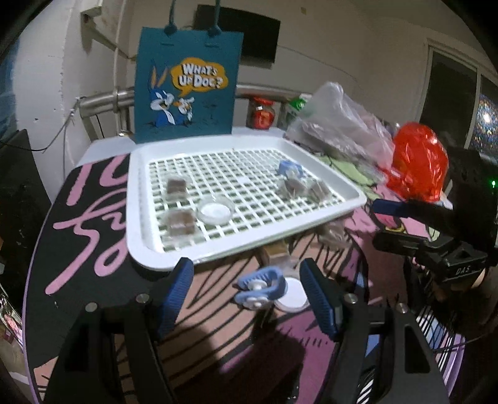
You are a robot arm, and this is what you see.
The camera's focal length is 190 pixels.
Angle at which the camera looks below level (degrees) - 37°
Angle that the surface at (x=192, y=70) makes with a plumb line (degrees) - 5°
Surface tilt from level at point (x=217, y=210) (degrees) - 7°
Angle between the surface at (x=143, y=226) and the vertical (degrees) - 18°
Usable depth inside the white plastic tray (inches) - 1.1 in
